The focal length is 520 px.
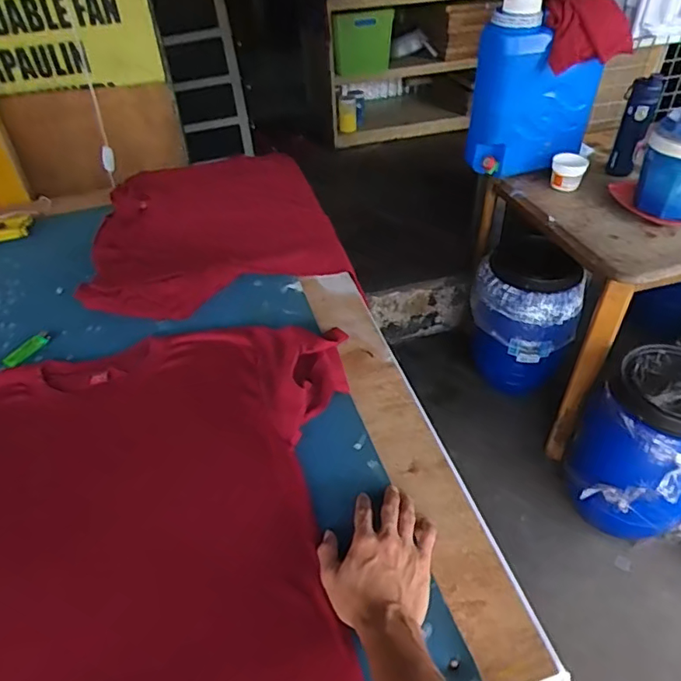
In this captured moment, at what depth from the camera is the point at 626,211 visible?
1.368 meters

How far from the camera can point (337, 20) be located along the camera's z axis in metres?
2.436

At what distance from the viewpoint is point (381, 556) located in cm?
52.3

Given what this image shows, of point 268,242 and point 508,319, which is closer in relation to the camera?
point 268,242

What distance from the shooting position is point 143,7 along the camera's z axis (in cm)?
123.4

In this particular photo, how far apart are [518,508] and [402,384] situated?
0.983 m

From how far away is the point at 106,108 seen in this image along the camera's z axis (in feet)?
4.126

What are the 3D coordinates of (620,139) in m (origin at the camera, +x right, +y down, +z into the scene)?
(0.786, -0.564, 1.472)

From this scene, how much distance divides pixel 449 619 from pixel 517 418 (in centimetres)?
153.3

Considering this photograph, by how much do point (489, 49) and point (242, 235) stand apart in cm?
84.3

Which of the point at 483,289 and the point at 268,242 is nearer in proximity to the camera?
the point at 268,242

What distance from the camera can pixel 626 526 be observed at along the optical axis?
1357mm

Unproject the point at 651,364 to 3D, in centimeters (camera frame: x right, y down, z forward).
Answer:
(73.8, 5.8, 124.6)

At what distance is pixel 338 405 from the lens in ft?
2.367

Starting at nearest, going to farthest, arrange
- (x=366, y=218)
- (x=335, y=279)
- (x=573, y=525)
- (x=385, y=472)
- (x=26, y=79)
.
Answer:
(x=385, y=472), (x=335, y=279), (x=26, y=79), (x=573, y=525), (x=366, y=218)

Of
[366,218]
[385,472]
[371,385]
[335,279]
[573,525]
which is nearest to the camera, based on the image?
[385,472]

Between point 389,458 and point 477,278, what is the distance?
3.676ft

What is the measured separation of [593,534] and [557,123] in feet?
3.759

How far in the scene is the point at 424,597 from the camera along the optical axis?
51.4 centimetres

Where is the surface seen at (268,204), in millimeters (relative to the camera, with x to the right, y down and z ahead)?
(-156, -296, 1138)

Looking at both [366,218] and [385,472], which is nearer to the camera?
[385,472]

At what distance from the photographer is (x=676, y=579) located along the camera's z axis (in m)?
1.367

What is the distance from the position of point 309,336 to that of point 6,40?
1048 millimetres
